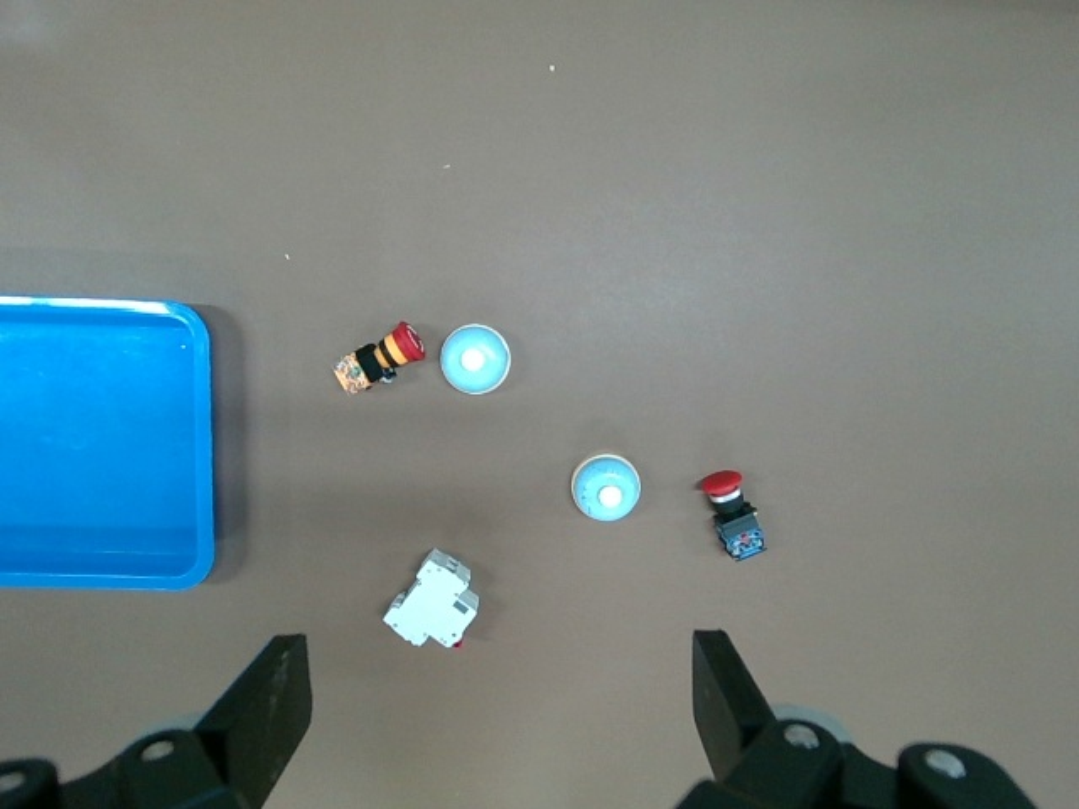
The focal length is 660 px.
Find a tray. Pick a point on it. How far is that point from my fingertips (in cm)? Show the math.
Where the fingertips would meet: at (500, 644), depth ≈ 16.4 cm
Tray: at (107, 439), depth ≈ 60.5 cm
Ahead = object depth − fingertip depth = 60.5 − 16.4 = 44.1 cm
Right of the fingertips ≈ -39.7 cm
Down from the fingertips ≈ -3.0 cm
Total distance = √(ahead² + right² + down²) = √(44.1² + (-39.7)² + (-3.0)²) = 59.4 cm
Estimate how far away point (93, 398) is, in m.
0.600
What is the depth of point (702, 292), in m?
0.607
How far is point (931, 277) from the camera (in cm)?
60.9
